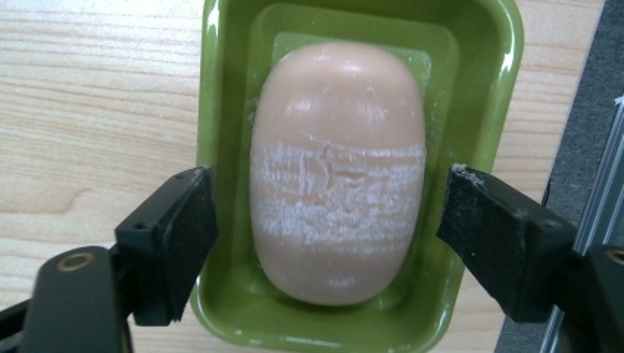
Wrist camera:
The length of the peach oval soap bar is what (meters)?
0.08 m
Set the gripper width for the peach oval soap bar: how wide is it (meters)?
0.05 m
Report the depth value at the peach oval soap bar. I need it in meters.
0.08 m
